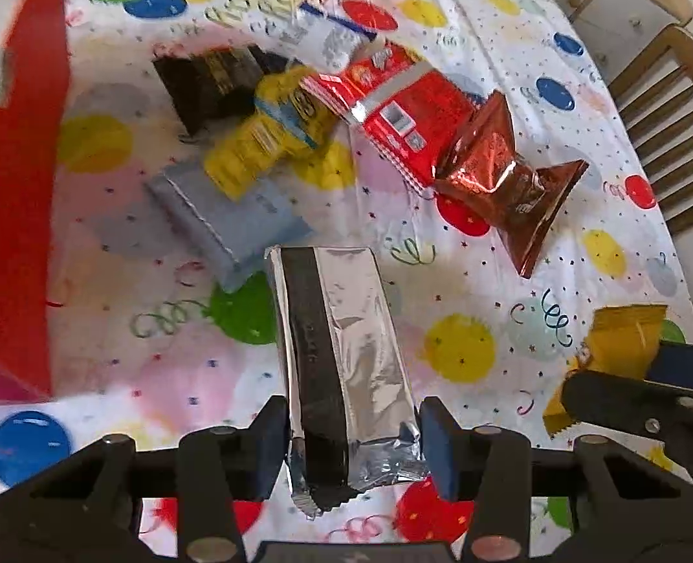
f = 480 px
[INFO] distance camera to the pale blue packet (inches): 9.3
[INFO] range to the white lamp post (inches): white lamp post not found
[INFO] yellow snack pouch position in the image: (268,132)
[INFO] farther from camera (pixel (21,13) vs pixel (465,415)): pixel (465,415)
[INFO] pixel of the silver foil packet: (343,351)
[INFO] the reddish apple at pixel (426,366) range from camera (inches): not in the image
